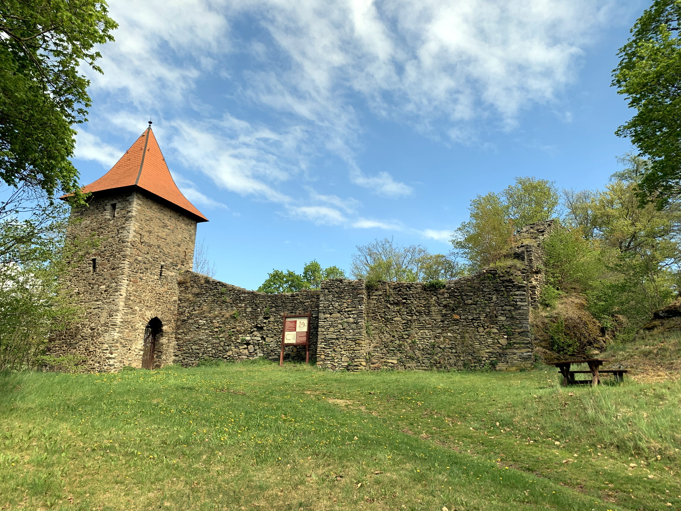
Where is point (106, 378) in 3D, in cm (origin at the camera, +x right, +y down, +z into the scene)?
(-742, 391, 1216)

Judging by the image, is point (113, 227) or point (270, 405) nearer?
point (270, 405)

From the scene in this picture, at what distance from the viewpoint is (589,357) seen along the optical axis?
12789 mm

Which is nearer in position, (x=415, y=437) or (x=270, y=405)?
(x=415, y=437)

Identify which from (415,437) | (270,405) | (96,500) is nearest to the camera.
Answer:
(96,500)

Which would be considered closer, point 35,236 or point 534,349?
point 35,236

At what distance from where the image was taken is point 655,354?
10.2 metres

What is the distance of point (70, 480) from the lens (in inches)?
200

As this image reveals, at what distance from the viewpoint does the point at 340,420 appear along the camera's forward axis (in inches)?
313

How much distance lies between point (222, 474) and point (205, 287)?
46.7ft

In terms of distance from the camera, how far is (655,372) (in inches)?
353

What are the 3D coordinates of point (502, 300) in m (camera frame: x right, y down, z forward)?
(5.98, 1.66, 14.15)

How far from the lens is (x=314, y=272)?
110 ft

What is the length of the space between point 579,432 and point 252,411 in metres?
6.31

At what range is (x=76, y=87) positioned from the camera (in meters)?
8.23

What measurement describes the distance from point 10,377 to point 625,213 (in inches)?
1155

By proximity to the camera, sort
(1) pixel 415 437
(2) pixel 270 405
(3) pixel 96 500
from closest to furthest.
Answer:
1. (3) pixel 96 500
2. (1) pixel 415 437
3. (2) pixel 270 405

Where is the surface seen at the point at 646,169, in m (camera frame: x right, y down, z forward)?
(9.24, -2.60, 11.56)

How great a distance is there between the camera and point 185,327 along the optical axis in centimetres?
1852

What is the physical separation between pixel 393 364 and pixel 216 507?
10.8m

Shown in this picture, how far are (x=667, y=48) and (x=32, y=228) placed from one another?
55.7 ft

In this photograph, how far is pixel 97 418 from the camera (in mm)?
7203

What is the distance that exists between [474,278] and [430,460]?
32.3 ft
